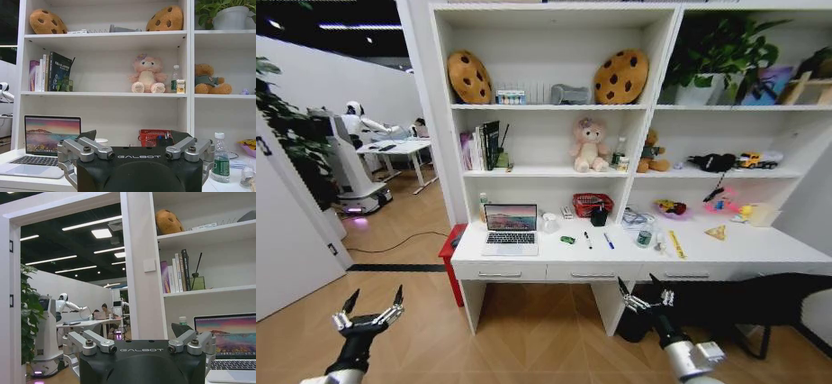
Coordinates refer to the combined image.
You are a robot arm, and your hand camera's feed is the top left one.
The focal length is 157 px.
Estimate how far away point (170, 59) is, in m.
1.084
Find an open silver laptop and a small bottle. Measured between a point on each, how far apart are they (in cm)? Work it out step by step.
Open silver laptop: pixel (46, 148), depth ~ 78.4 cm
Small bottle: pixel (219, 160), depth ~ 58.1 cm
Offset in the image plane ~ 75.0 cm
Depth offset = 78.4 - 58.1 = 20.3 cm
Total distance = sqrt(offset in the image plane**2 + depth offset**2) = sqrt(75.0**2 + 20.3**2) = 77.7 cm
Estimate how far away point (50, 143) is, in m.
0.779
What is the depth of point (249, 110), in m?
1.016
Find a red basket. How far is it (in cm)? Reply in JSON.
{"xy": [154, 137], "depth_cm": 88.2}
